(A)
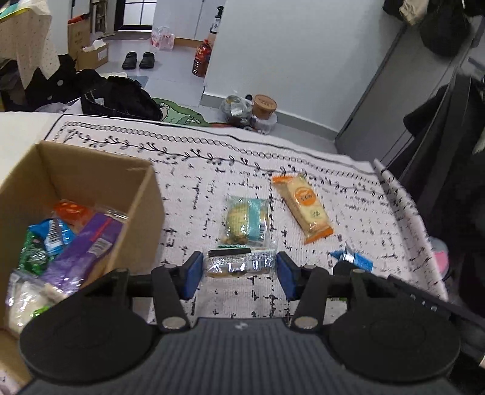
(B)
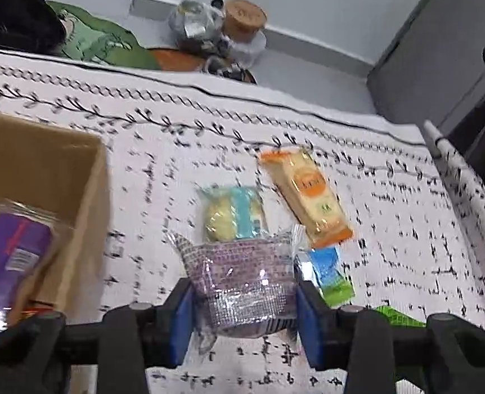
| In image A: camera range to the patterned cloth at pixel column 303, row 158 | 36cm. |
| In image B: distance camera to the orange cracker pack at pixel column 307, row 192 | 36cm. |
